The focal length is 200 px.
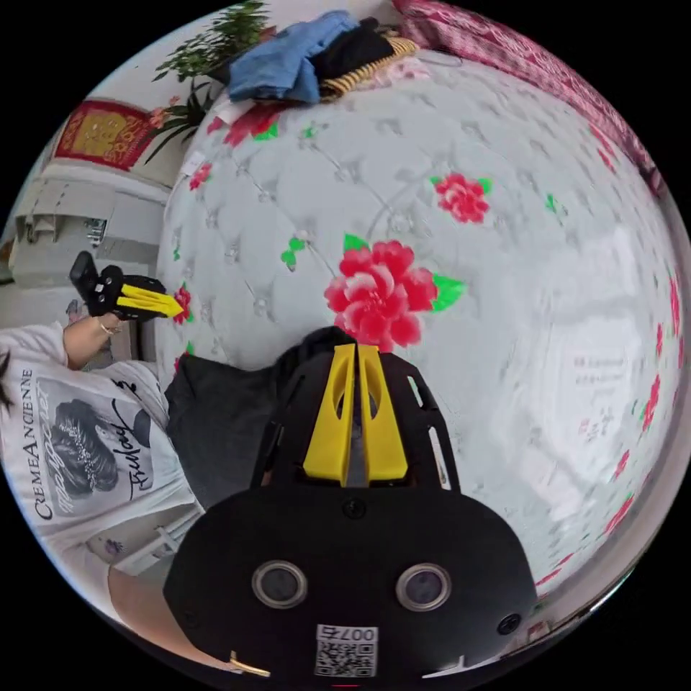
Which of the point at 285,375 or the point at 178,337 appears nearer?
the point at 285,375

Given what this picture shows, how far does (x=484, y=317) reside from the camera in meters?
0.191

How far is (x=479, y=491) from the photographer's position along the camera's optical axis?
21.5 centimetres

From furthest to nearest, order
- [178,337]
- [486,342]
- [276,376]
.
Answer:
[178,337], [276,376], [486,342]

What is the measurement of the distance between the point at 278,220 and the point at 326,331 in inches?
6.84

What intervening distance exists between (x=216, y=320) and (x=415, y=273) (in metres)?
0.304

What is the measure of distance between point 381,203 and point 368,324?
15.1 cm

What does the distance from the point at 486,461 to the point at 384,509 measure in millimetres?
264

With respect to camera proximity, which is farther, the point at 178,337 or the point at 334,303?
the point at 178,337

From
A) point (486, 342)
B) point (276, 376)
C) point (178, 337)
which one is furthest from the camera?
point (178, 337)

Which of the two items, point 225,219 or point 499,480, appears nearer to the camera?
point 499,480

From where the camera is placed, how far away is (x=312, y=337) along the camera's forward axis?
242mm

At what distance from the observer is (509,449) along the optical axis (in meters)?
0.198

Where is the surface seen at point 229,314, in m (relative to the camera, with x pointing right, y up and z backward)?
(-0.182, 0.061, -0.277)

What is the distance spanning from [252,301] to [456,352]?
27.5 centimetres

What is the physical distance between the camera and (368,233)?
0.211m

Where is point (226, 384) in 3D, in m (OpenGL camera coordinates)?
(-0.193, -0.050, -0.286)

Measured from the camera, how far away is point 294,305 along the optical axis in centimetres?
24.7

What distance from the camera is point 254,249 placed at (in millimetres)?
251

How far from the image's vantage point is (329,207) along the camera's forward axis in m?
0.216

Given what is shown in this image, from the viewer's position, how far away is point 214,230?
26.8 centimetres

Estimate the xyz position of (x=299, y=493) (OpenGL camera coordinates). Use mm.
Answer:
(-13, -40, -48)

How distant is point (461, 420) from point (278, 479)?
22.9cm
